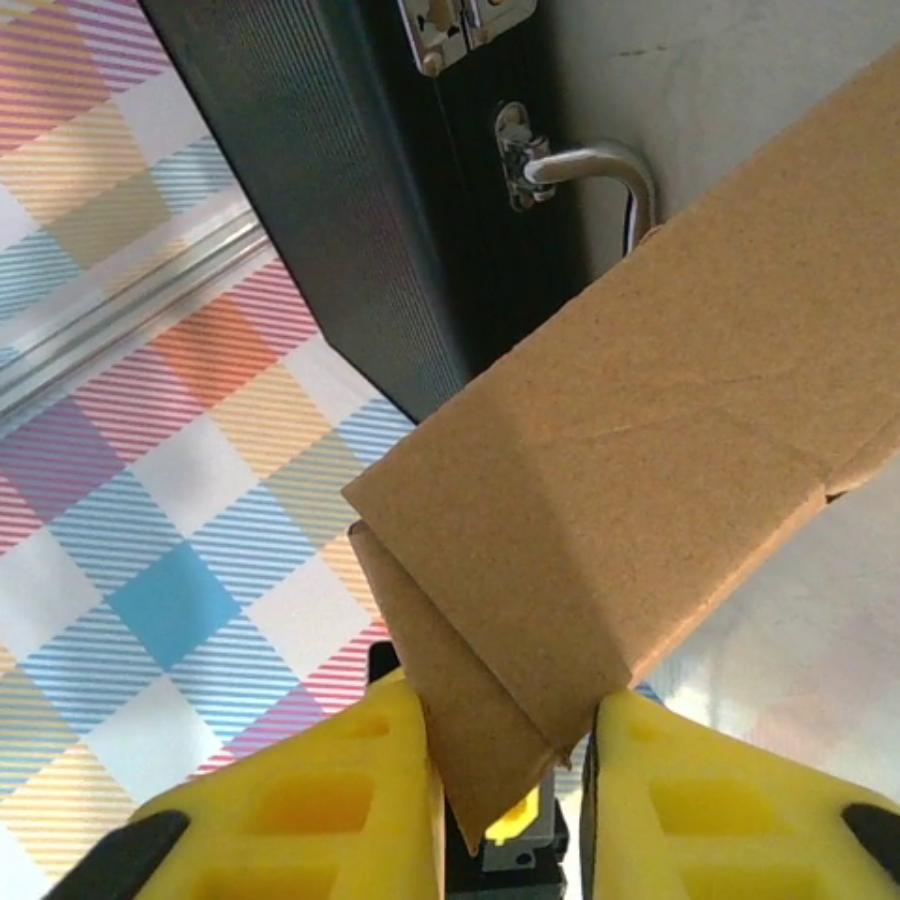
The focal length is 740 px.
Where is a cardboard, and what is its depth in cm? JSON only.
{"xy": [582, 505], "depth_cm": 9.6}
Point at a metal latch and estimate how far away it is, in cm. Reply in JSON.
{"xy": [445, 29], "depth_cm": 18.6}
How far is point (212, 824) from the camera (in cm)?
6.2
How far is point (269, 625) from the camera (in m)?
0.700
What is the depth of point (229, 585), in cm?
69.8
